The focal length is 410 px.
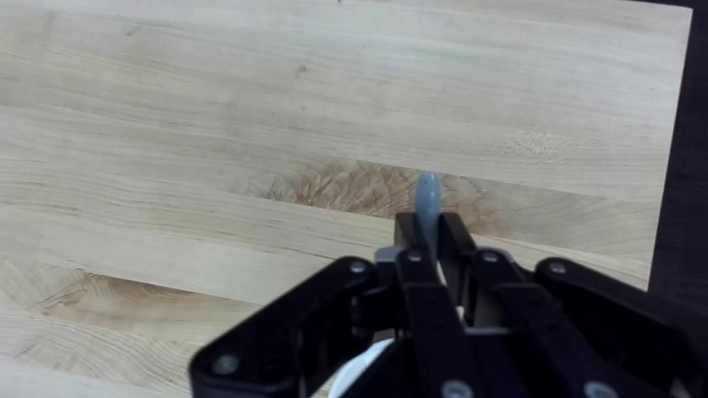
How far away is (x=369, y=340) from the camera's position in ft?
0.41

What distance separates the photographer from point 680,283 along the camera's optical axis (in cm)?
113.3

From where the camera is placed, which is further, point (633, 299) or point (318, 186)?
point (318, 186)

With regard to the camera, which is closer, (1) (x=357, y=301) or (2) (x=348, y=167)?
(1) (x=357, y=301)

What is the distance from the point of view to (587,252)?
0.31 m

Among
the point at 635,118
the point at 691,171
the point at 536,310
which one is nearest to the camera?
the point at 536,310

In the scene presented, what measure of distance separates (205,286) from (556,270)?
28.4cm

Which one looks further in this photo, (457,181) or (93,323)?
(93,323)

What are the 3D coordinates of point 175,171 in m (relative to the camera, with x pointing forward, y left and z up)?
(0.335, 0.149, 0.024)

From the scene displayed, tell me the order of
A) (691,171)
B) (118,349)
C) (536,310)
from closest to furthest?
(536,310)
(118,349)
(691,171)

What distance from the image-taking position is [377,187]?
1.055ft

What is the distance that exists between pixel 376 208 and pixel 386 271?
0.637 ft

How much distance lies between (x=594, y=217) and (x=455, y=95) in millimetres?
141

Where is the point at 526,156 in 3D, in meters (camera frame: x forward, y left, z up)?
(0.313, -0.131, 0.034)

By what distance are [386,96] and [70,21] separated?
27.6 cm

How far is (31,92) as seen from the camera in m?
0.35

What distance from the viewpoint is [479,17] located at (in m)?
0.32

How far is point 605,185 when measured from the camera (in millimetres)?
308

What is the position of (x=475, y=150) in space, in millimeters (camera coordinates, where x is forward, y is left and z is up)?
(316, -93, 39)

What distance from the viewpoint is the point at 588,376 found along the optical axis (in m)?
0.07

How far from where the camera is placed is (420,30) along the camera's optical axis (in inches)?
12.62

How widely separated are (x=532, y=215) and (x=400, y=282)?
234mm

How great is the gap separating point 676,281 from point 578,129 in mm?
1133
